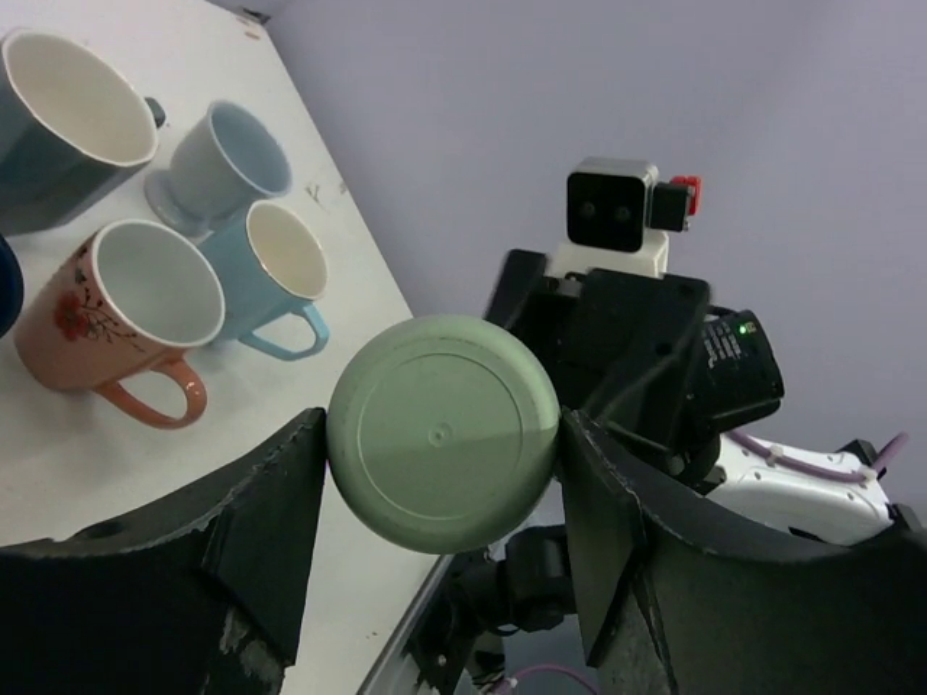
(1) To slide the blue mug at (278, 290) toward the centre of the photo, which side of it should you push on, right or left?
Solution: left
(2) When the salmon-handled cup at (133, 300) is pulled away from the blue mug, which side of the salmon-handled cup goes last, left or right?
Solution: right
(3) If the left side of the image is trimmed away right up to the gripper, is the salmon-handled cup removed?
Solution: yes
